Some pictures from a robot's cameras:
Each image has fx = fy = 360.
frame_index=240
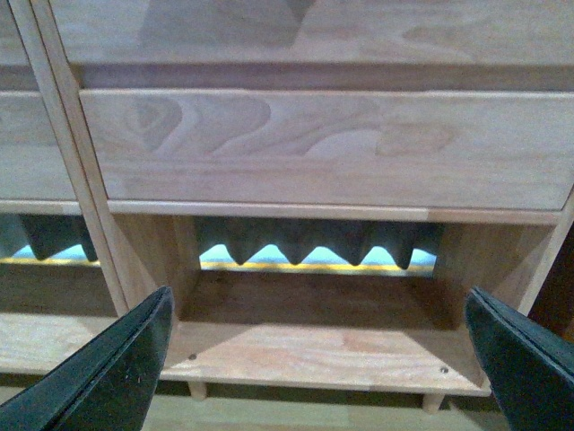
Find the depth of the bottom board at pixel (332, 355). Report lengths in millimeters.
663

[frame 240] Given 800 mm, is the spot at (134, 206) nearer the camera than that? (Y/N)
Y.

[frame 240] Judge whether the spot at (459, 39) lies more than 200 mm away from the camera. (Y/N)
Y.

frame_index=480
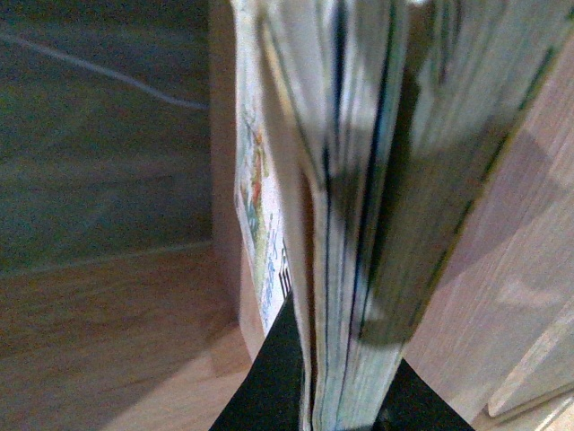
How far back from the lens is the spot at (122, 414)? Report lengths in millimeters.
286

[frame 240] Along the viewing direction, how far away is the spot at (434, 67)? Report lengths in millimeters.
348

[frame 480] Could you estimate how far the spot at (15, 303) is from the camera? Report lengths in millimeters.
385

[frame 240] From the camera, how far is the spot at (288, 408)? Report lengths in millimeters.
747

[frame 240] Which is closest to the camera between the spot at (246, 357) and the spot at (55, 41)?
spot at (55, 41)

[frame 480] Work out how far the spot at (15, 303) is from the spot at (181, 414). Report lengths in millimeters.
242

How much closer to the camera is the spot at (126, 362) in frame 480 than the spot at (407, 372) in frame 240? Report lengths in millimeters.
303

